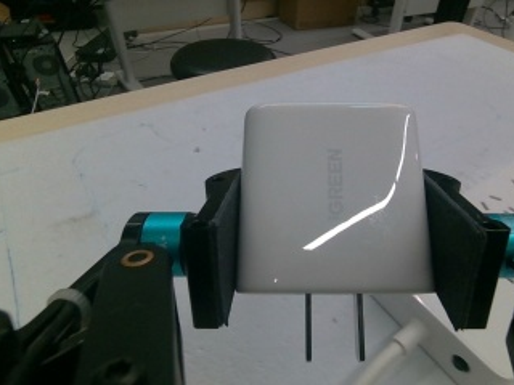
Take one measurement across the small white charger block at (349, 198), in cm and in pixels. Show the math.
Real size ≈ 4.8 cm
Edge pixels: (241, 198), (424, 198)
Size in pixels = 424 - 241 = 183 px
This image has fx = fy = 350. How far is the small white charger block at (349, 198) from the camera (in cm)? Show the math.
Depth = focal length · real size / size in pixels = 350 · 4.8 / 183 = 9.2 cm
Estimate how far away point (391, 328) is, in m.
0.198
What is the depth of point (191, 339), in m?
0.187
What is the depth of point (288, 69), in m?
0.439
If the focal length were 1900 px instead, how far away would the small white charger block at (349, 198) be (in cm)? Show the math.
Depth = focal length · real size / size in pixels = 1900 · 4.8 / 183 = 49.8 cm
